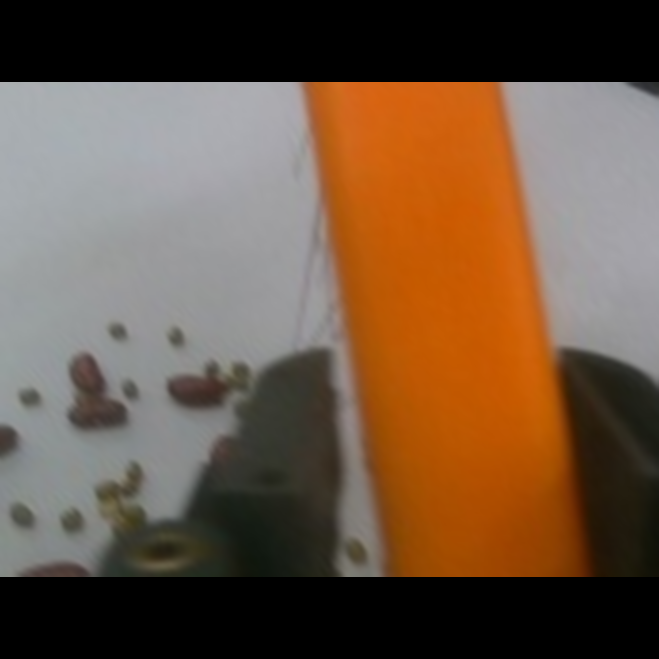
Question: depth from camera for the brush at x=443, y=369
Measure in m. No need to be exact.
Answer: Around 0.08 metres.

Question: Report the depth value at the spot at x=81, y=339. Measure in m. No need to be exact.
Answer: It's 0.25 metres away.

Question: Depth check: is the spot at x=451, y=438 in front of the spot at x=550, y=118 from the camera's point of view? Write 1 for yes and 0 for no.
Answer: 1

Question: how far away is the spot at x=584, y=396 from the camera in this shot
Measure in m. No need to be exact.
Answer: Estimated at 0.09 metres.

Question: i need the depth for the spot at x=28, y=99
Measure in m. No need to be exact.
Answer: The spot at x=28, y=99 sits about 0.36 metres away.

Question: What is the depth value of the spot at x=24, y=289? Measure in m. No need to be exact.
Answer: About 0.26 metres from the camera.

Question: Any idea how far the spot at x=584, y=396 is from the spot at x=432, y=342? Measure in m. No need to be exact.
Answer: I'd say 0.02 metres.

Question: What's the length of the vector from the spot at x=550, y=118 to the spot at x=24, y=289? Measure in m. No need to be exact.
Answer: About 0.28 metres apart.

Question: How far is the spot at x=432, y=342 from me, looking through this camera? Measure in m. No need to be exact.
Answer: The camera is 0.08 metres from the spot at x=432, y=342.

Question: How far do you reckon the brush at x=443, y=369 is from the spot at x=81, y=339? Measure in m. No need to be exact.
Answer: The distance is about 0.19 metres.

